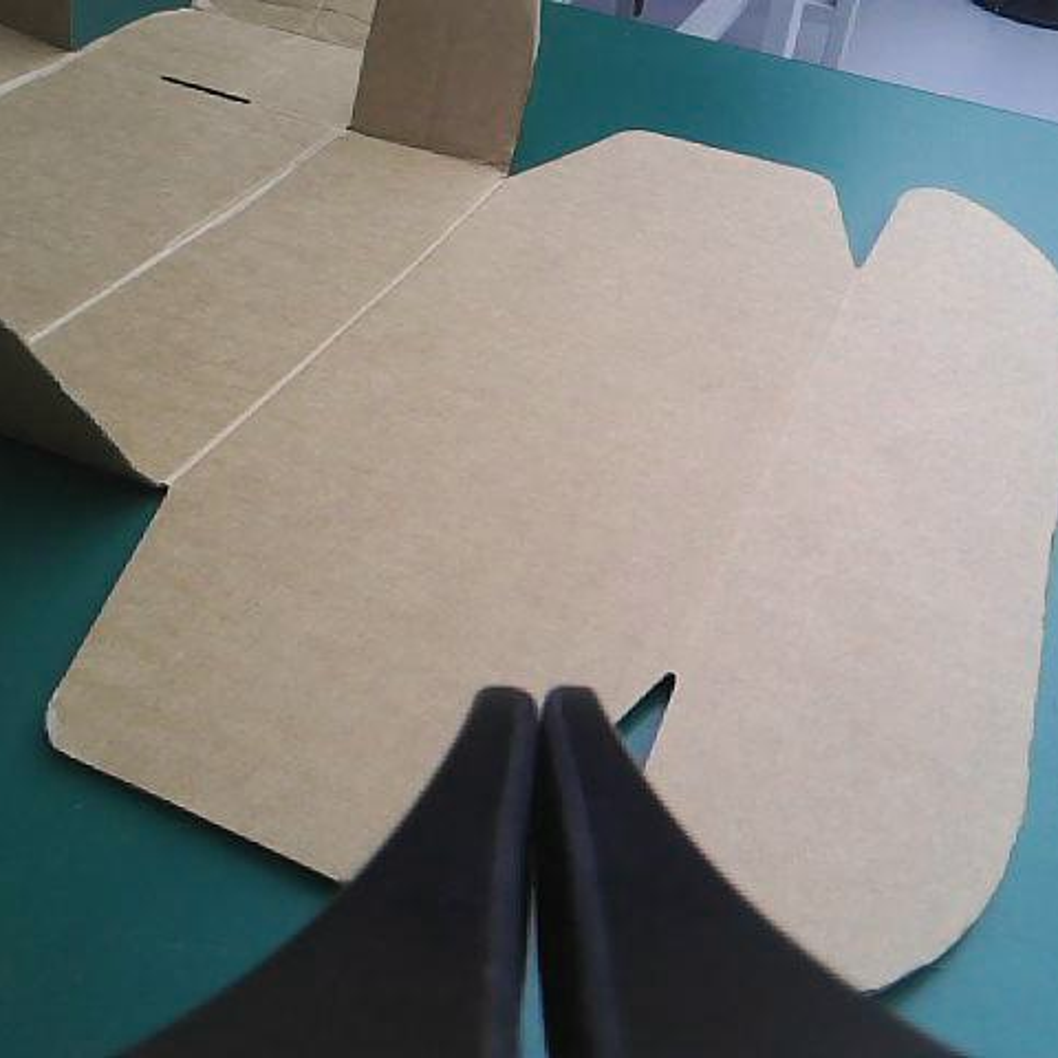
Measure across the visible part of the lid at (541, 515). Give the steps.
Physical size ≈ 29.0 cm
Endpoints: (214, 448), (1040, 619)
Size in pixels = √((1040 - 214)² + (619 - 448)²) = 844 px
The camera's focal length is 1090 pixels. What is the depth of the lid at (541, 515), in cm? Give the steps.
Distance = focal length × physical size / size in pixels = 1090 × 29.0 / 844 = 37.5 cm
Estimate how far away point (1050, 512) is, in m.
0.402
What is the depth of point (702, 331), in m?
0.473
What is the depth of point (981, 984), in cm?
27.0
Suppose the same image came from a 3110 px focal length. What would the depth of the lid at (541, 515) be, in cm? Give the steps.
Distance = focal length × physical size / size in pixels = 3110 × 29.0 / 844 = 106.9 cm
